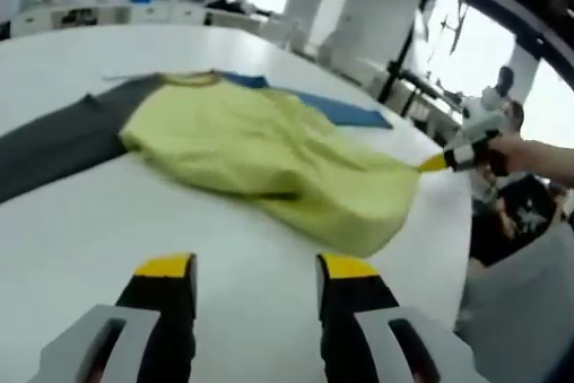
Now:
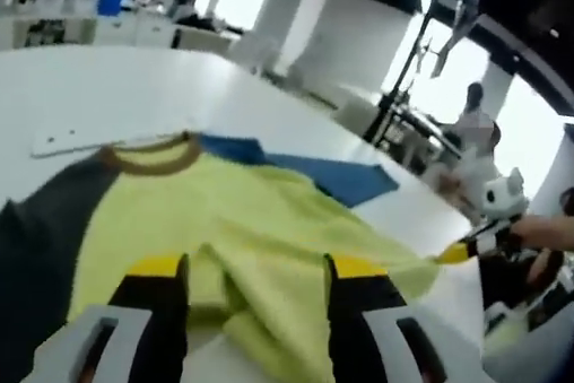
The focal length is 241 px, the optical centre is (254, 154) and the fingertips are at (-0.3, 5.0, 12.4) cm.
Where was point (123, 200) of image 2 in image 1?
[168, 97]
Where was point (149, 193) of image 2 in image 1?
[186, 96]
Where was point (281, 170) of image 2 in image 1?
[280, 91]
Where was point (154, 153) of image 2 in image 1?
[188, 78]
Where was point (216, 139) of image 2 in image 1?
[234, 75]
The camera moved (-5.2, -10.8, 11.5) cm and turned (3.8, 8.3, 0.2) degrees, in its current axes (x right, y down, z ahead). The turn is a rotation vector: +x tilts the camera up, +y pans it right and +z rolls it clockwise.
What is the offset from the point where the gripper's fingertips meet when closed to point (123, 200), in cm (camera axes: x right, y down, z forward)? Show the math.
Same point in image 1: (168, 97)
Lens distortion: too large to triangulate
Depth by eye: about 20.2 cm
Right of the camera: about -12.5 cm
Down from the camera: about 4.4 cm
From the fingertips = (right, down, depth) - fingertips = (-12.5, 4.4, 20.2) - (-0.3, 5.0, 12.4) = (-12.2, -0.6, 7.8) cm
Between the fingers? no
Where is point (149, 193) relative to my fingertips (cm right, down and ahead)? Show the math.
Same point in image 1: (186, 96)
Lens distortion: too large to triangulate
Depth by eye: about 22.3 cm
Right of the camera: about -10.5 cm
Down from the camera: about 3.9 cm
From the fingertips = (right, down, depth) - fingertips = (-10.5, 3.9, 22.3) - (-0.3, 5.0, 12.4) = (-10.2, -1.1, 9.9) cm
Between the fingers? no
